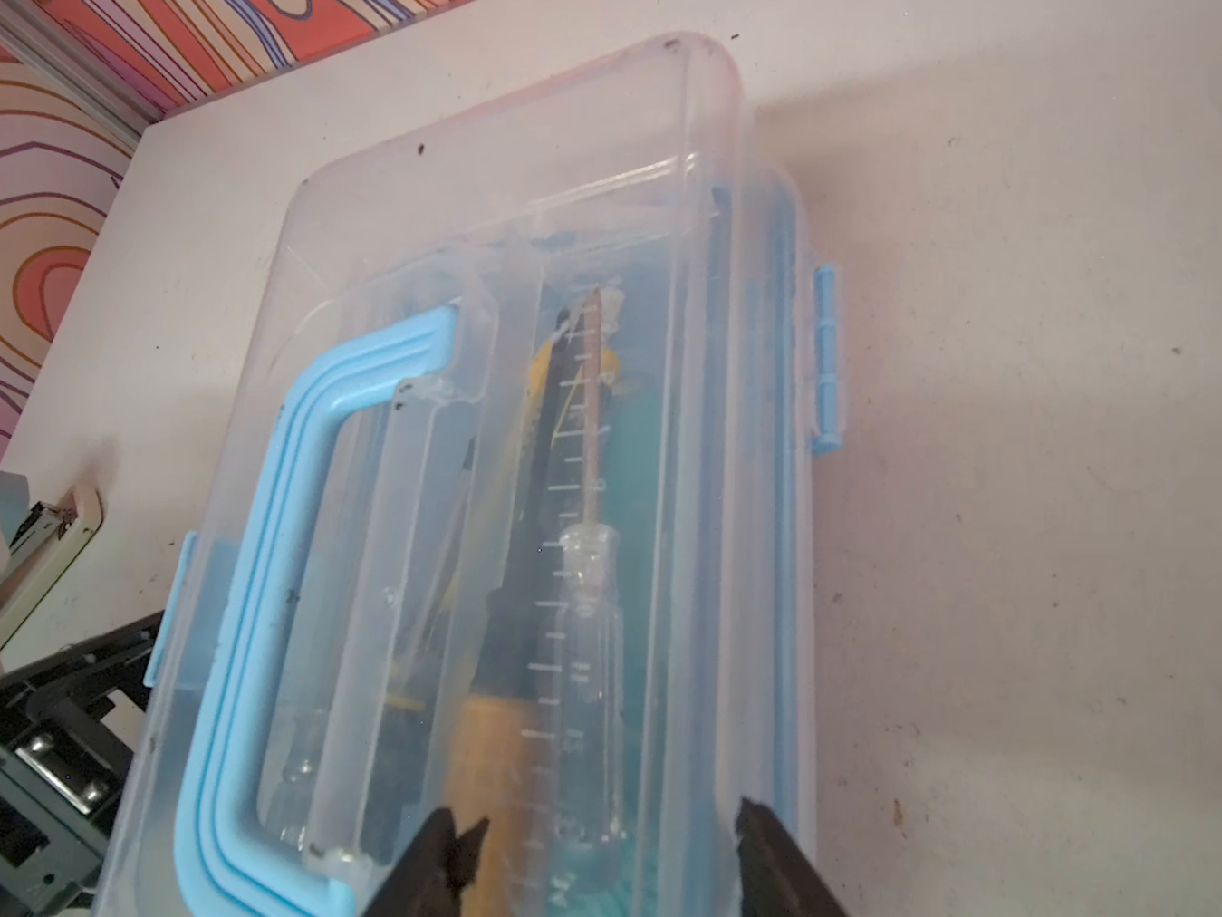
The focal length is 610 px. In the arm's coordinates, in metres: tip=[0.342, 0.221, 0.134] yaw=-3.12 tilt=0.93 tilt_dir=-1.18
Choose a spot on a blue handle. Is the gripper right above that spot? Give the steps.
Blue handle: pixel (264, 905)
Spot straight below the gripper: (746, 794)
Offset right in the image ~ -0.076 m
Offset up in the image ~ -0.015 m
Image right, in the arm's axes = (cos(yaw), sin(yaw)) = (cos(-3.12), sin(-3.12)) = (-1.000, -0.022)
Image up, in the arm's axes = (-sin(yaw), cos(yaw)) = (0.022, -1.000)
Move = offset right * image right + offset up * image up = -0.076 * (-1.000, -0.022) + (-0.015) * (0.022, -1.000) = (0.076, 0.017) m
Target = tip + move = (0.342, 0.221) + (0.076, 0.017) = (0.418, 0.238) m
Distance to move = sqrt(0.076**2 + 0.017**2) = 0.078 m
Lined up (within 0.02 m)? 0.078 >= 0.02, so no
